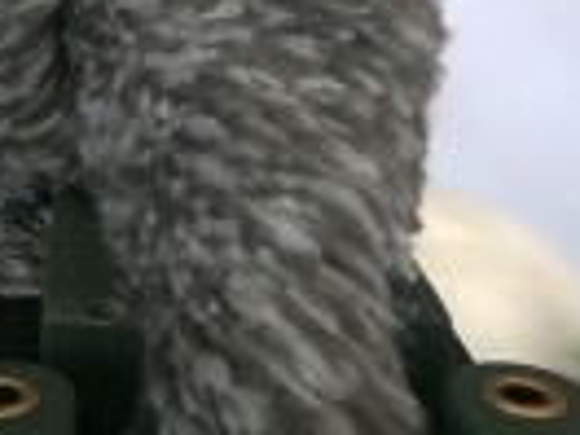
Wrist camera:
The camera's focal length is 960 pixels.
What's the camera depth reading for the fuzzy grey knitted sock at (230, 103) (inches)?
3 inches
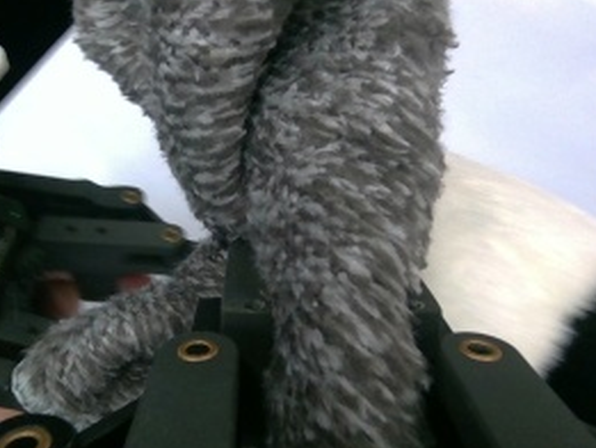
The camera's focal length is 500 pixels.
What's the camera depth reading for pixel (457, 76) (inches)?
11 inches
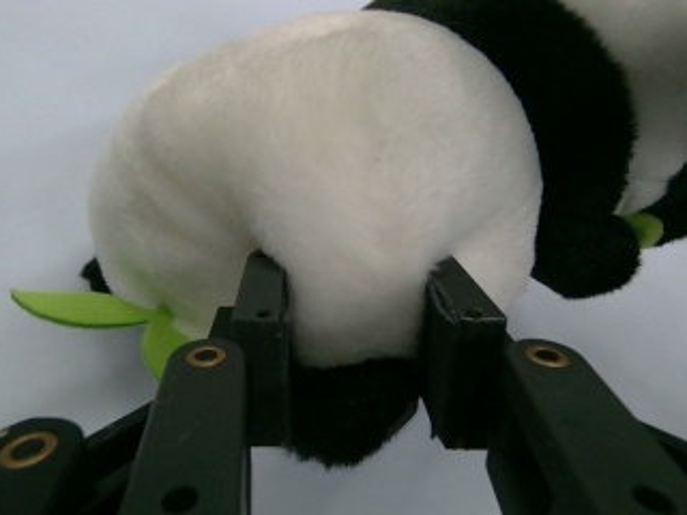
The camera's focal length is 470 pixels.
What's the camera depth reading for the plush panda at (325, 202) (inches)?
4 inches
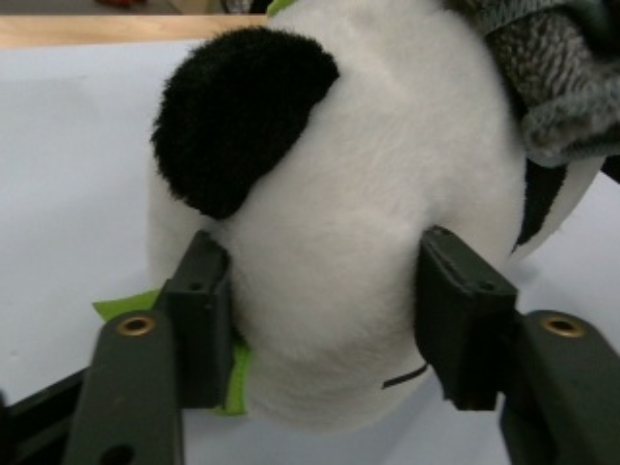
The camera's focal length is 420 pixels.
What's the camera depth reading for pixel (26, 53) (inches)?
10 inches
